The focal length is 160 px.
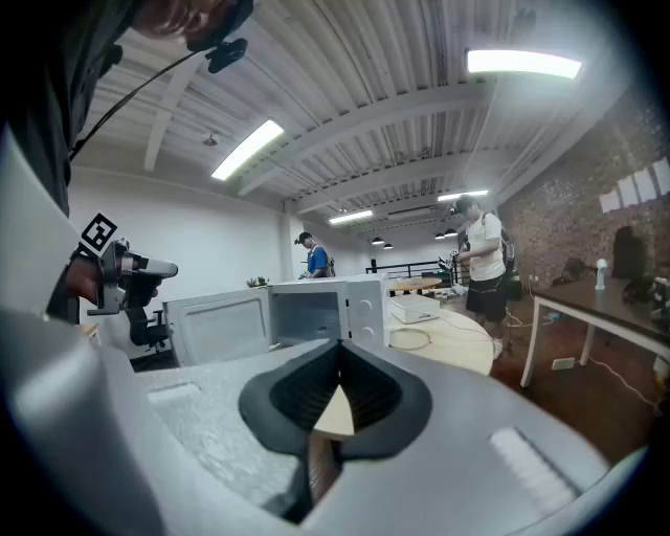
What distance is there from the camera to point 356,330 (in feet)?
1.268

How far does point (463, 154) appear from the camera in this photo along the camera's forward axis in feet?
6.507

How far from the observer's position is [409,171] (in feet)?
7.991

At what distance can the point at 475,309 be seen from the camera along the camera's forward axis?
1.177 meters

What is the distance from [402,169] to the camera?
8.170 feet

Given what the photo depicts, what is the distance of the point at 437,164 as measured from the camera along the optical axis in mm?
2214

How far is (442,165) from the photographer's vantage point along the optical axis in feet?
7.152

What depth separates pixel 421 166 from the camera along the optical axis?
7.671 ft

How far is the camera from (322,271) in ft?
6.576
